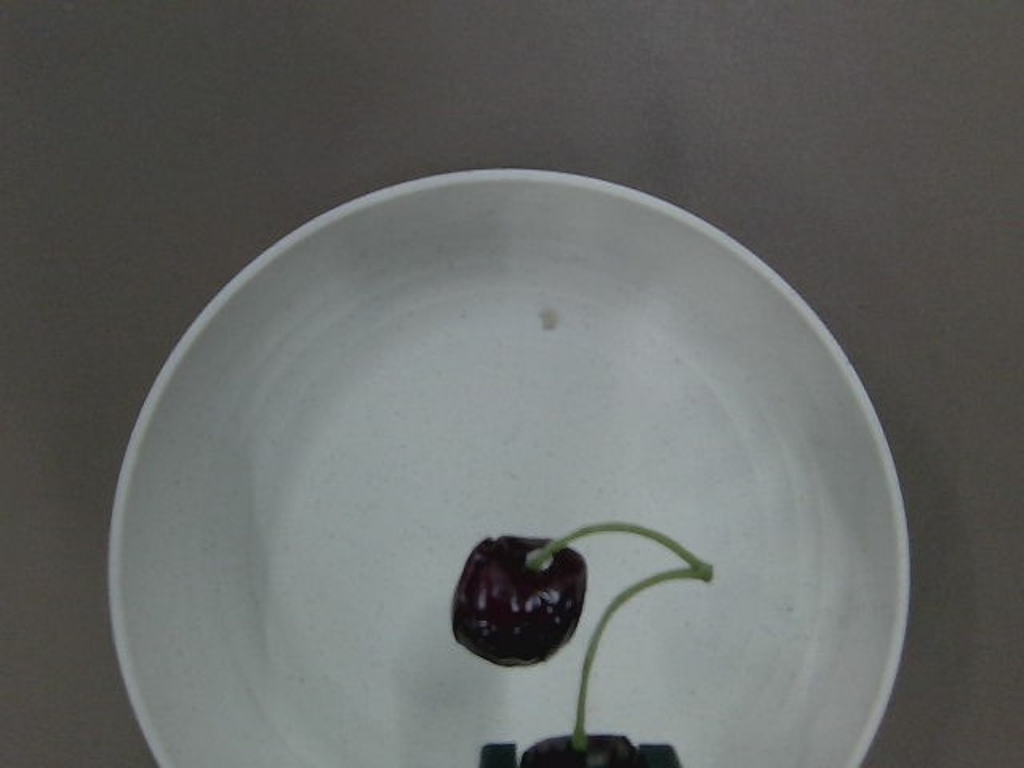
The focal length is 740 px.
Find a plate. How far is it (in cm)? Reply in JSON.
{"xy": [474, 356], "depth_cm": 21.0}
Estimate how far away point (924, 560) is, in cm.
21.1
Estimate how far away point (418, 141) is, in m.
0.212
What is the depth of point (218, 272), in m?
0.212
